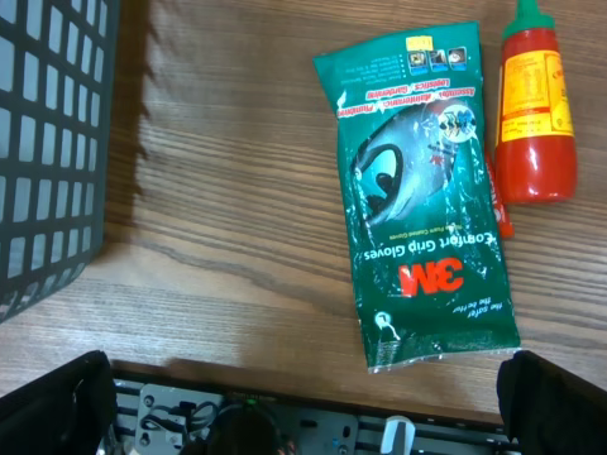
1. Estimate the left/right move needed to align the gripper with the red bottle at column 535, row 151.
17.6 centimeters right, roughly.
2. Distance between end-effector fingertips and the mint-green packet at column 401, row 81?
Looks like 29.9 centimeters.
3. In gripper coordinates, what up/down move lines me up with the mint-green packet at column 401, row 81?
The gripper should go 3.2 centimeters up.
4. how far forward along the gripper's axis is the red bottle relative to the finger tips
It's 24.7 centimeters.
